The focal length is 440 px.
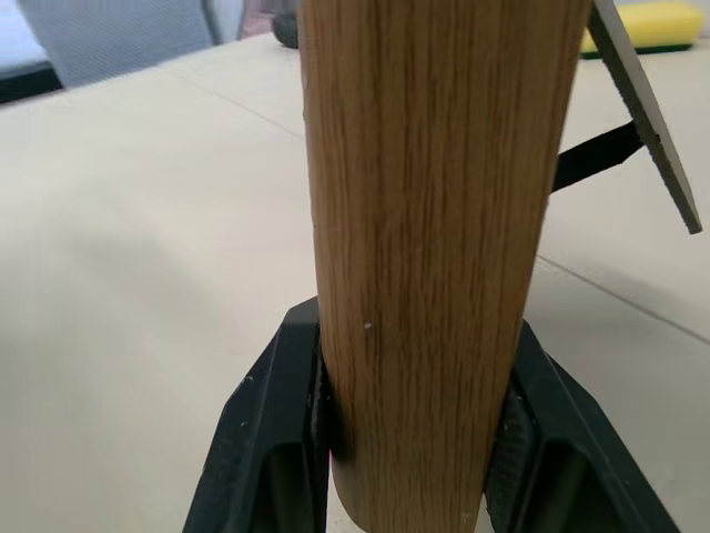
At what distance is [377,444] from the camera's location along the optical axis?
0.067 metres

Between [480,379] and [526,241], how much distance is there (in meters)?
0.020

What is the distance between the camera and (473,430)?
0.211 feet

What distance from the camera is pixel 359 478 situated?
72 mm

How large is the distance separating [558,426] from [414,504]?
30 millimetres

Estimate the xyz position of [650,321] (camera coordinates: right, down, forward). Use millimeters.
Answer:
(107, 20, 155)

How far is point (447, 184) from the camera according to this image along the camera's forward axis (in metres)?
0.051

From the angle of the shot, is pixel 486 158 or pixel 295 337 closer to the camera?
pixel 486 158

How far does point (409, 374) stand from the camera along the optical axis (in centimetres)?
6.1

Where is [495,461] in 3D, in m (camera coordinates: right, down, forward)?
(0.023, 0.030, 0.067)

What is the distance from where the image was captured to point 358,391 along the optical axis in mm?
63

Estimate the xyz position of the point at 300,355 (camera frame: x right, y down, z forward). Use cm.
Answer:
(-0.7, 1.4, 6.6)

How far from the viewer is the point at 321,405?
0.063 m

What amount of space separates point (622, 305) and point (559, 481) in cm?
12.8

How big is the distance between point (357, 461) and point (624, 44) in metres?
0.087

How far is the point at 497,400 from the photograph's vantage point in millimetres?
63

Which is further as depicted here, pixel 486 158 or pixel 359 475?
pixel 359 475

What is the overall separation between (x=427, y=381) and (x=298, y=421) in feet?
0.060

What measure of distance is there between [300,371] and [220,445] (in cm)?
1.4

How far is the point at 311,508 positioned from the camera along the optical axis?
0.196 feet
